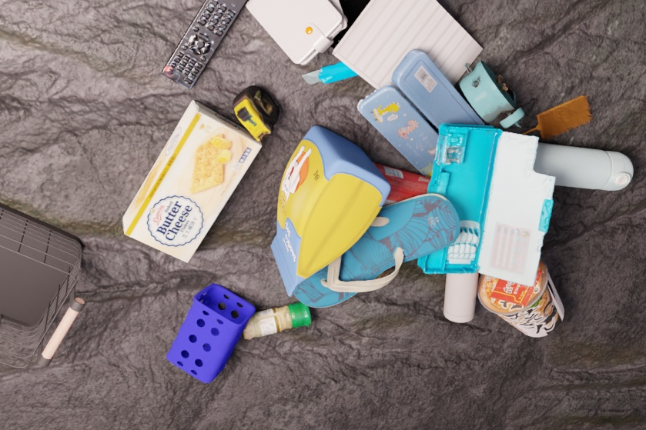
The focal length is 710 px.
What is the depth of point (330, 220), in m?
0.96
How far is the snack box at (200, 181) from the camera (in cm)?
99.6
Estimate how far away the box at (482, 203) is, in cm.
104.8
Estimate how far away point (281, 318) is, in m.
1.11
